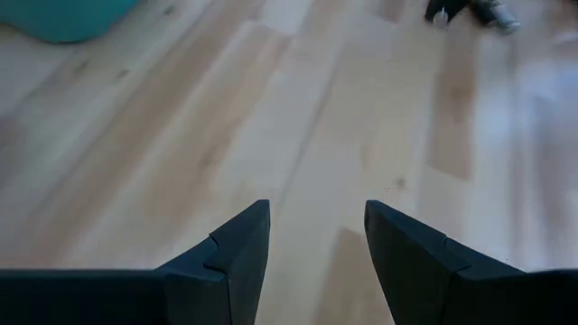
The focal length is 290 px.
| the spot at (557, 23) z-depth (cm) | 36.6 |
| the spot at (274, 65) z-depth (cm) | 23.9 |
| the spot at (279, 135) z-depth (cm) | 21.0 |
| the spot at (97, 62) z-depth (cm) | 20.6 |
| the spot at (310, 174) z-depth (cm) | 20.2 |
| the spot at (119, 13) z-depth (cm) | 21.9 |
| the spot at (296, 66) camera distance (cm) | 24.3 |
